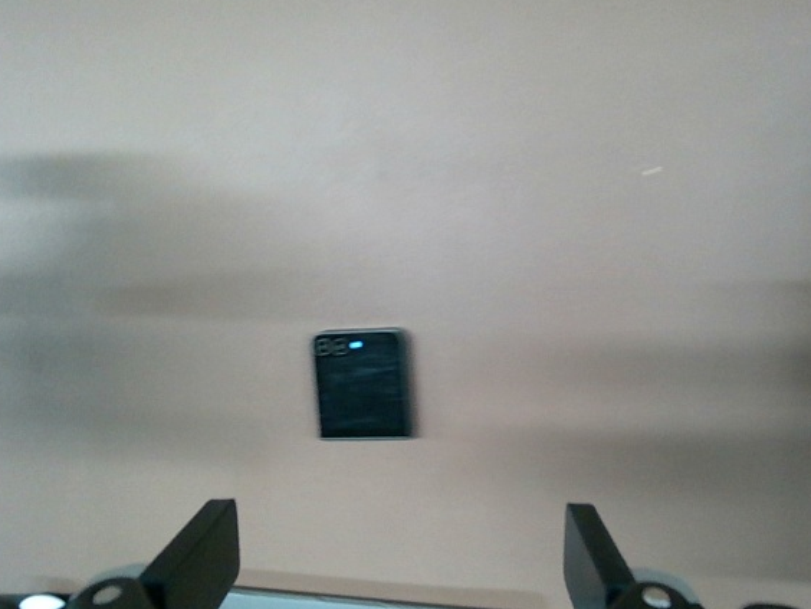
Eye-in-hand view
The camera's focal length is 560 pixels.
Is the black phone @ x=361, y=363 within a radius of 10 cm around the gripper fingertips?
No.
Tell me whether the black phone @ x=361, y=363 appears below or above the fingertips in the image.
Above.
